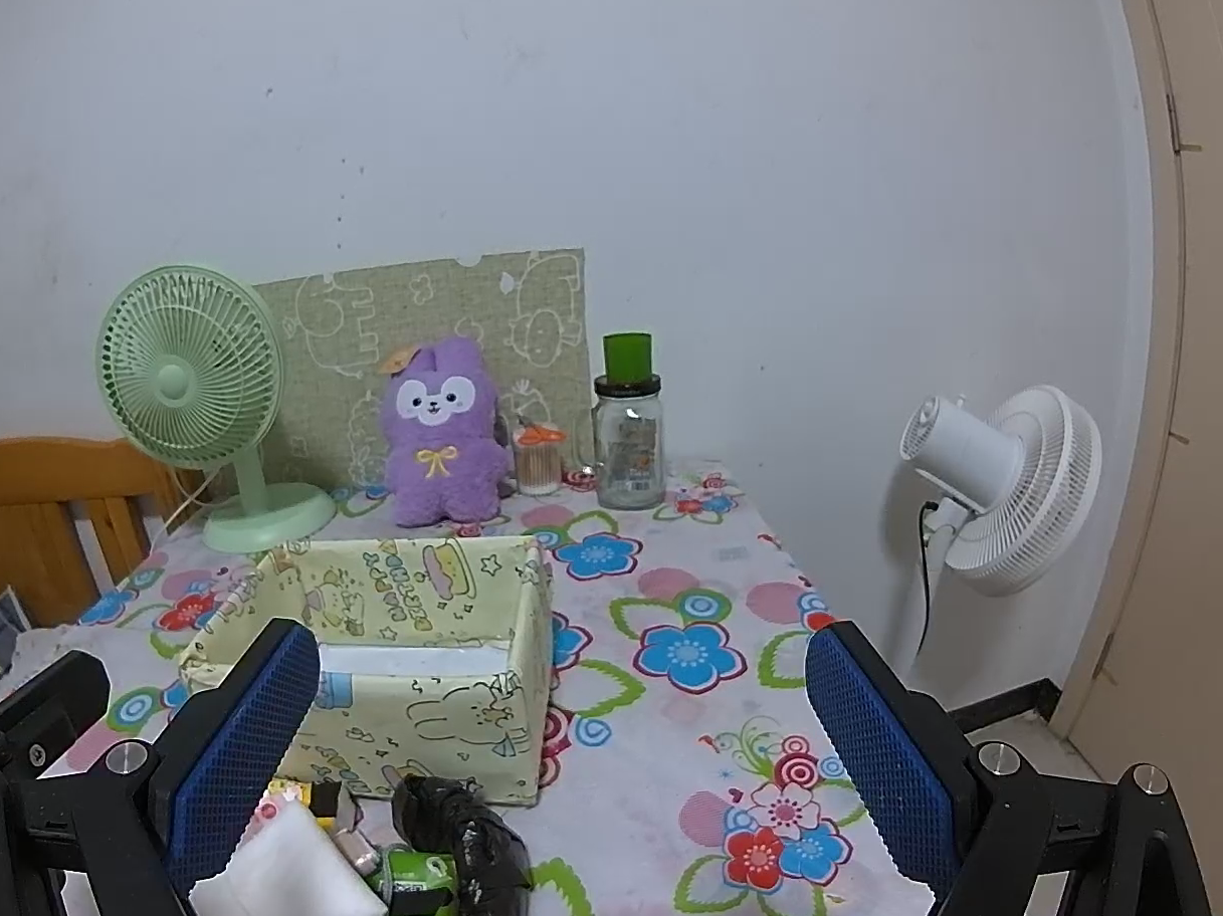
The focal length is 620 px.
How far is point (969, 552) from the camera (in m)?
0.66
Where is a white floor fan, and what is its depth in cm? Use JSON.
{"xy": [1009, 489], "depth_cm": 61.9}
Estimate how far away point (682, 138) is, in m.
0.68
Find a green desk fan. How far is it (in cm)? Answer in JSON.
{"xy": [195, 379], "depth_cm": 51.8}
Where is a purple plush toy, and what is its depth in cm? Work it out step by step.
Location: (441, 434)
Opposite edges: (384, 437), (500, 426)
Apparent size = sqrt((500 - 384)**2 + (437 - 426)**2) = 117 px
Physical size ~ 13.2 cm
Depth = focal length * physical size / apparent size = 620 * 13.2 / 117 = 69.9 cm
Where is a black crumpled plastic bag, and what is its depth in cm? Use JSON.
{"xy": [466, 846], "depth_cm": 23.2}
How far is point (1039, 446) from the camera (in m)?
0.59
